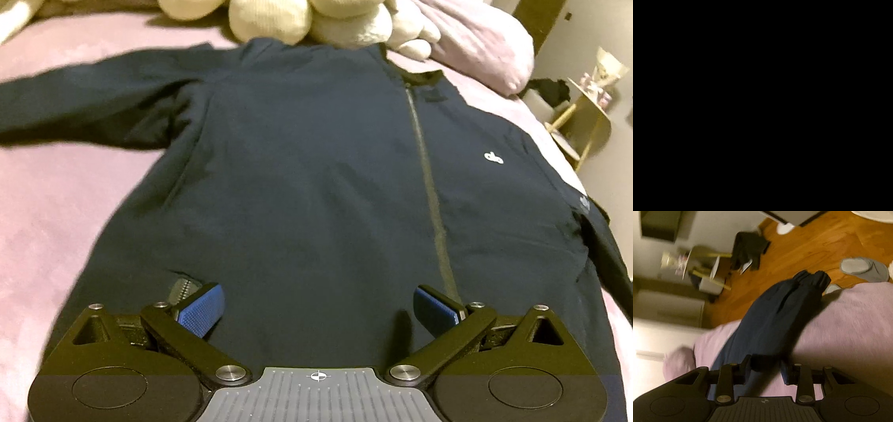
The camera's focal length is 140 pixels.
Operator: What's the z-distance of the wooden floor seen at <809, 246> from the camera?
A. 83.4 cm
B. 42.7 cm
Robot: A. 83.4 cm
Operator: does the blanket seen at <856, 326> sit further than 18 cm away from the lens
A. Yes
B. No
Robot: B. No
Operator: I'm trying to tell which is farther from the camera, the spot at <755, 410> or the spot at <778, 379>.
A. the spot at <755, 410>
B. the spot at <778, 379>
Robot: B. the spot at <778, 379>
